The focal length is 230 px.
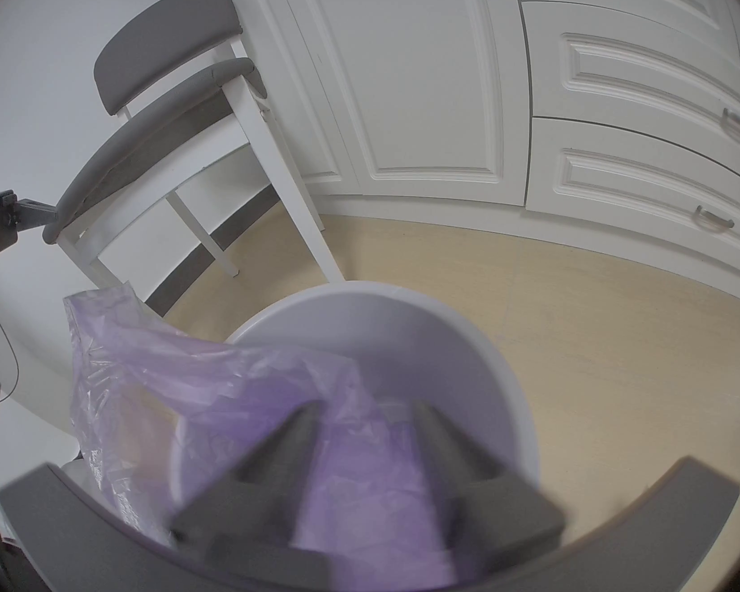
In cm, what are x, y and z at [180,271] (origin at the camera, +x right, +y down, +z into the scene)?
(-73.9, -8.7, 73.9)

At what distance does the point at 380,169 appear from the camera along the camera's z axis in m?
0.508

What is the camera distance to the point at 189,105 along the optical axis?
0.142 meters

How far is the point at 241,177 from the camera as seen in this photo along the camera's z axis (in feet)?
2.701

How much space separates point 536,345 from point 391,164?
46.3 centimetres

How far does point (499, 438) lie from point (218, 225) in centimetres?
105.2

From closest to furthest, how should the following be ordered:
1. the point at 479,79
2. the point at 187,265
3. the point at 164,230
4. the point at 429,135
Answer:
the point at 479,79
the point at 429,135
the point at 164,230
the point at 187,265

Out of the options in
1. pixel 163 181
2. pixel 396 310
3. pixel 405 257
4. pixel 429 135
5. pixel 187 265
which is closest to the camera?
pixel 396 310

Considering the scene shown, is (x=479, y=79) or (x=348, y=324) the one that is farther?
(x=479, y=79)

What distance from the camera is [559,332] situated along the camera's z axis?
1.048 feet

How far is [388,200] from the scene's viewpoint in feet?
1.903

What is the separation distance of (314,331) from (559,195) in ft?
1.536

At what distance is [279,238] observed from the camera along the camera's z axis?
77.3cm

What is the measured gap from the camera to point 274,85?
0.414 metres

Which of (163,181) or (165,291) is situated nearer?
(163,181)

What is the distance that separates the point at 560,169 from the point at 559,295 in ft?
0.729

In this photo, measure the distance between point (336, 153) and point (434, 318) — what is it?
21.57 inches

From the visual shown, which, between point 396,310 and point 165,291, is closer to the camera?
point 396,310

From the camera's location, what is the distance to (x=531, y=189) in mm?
357

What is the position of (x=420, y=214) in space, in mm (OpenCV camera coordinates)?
(131, -207, 567)

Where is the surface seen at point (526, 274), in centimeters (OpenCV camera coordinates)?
(30.6, -3.9, 40.4)

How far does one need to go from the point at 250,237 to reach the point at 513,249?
2.971ft

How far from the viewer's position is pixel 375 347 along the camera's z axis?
194 millimetres
